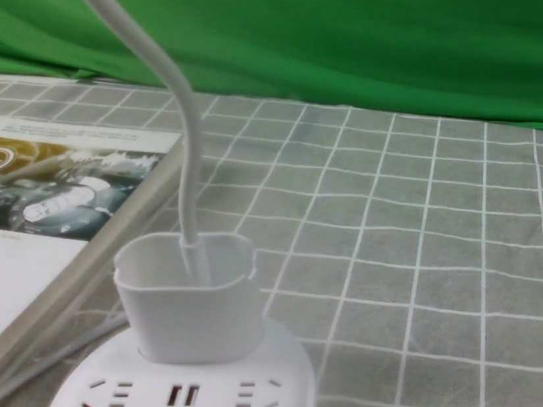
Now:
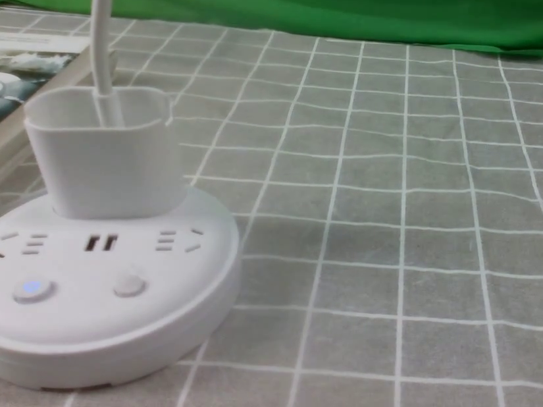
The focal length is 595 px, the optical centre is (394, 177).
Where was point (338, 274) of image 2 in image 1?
out of view
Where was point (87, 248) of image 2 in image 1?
[169, 401]
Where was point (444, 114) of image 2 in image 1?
[525, 212]
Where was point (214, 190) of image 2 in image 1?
[291, 310]
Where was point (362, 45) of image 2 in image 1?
[438, 123]
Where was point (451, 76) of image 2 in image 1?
[532, 162]
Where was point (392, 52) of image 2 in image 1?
[470, 131]
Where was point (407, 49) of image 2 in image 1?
[484, 128]
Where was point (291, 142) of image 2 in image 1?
[367, 248]
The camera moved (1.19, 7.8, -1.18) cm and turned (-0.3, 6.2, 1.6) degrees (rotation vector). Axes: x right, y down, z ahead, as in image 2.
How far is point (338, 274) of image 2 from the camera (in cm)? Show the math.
Match in image 1: out of view, so can't triangulate
Estimated depth ≈ 33.7 cm
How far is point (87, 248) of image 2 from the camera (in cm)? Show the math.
Match in image 1: (169, 401)
Lens distortion: small
Without the rotation = (169, 401) rotated by (0.3, -6.2, -1.6) degrees = (99, 416)
Shift in y = 416 - 248 = 168 px
Pixels from centre = 416 - 177 = 239 px
Depth = (focal length × move down - pixels from centre × move ahead) / shift = (595 × 7.8 - 239 × (-1.18)) / 168 = (4641 - (-282.02)) / 168 = 4923.02 / 168 = 29.3 cm
